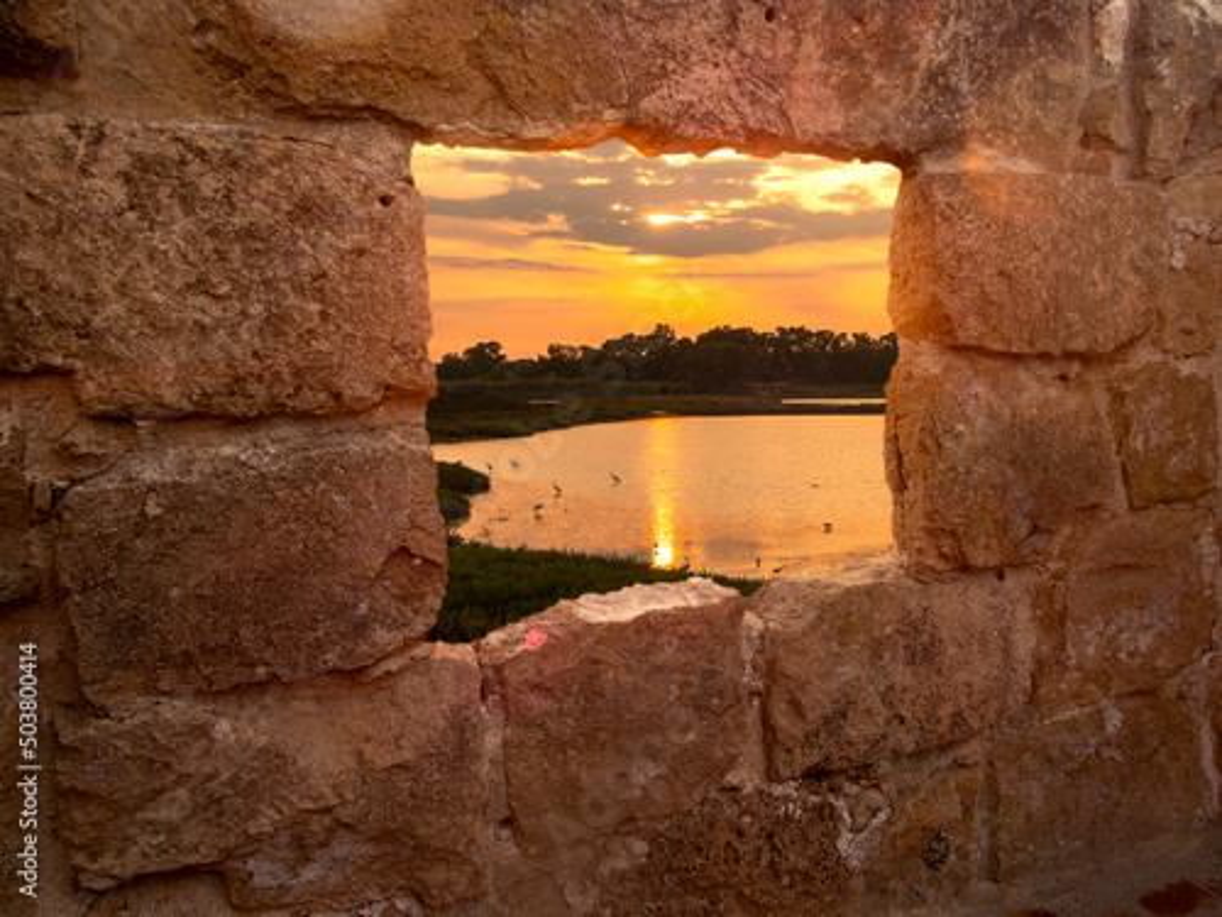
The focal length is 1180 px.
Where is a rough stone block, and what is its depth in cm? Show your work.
Pixel: (250, 558)
Endpoints: (64, 592), (436, 514)
Size in pixels = √((436 − 64)² + (592 − 514)²) = 380 px
True size ≈ 40.0 cm
Depth = focal length × true size ÷ size in pixels = 1180 × 40.0 ÷ 380 = 124.2 cm
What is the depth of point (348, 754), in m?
1.28
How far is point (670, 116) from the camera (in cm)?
133.0
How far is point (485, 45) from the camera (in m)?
1.28
